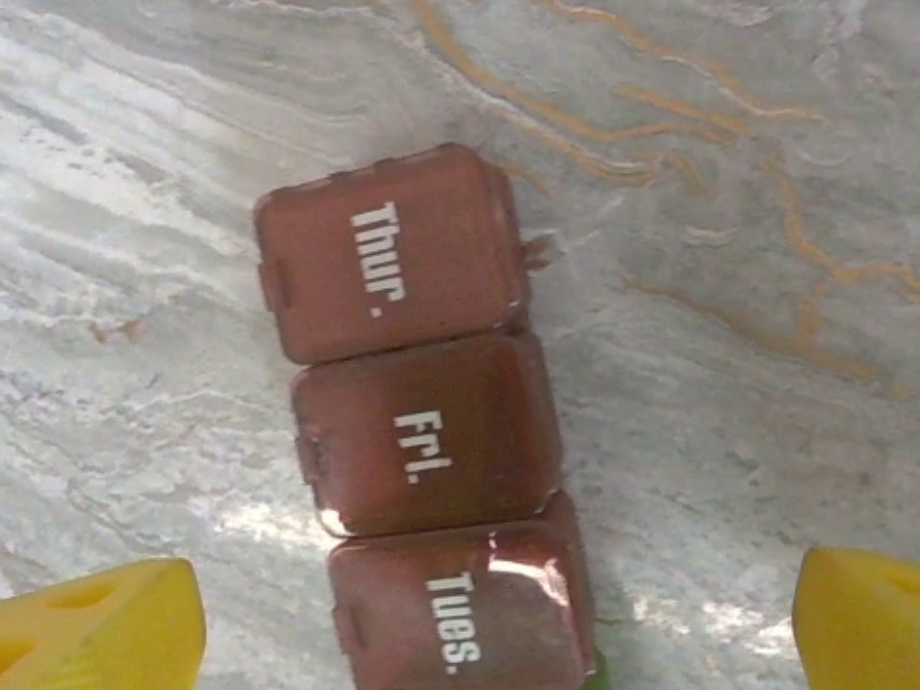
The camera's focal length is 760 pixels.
Prompt: How far are you from the containers located at (431, 482)? Measure from the fingertips. Give it in cm. Roughly is fine.
Response: 3

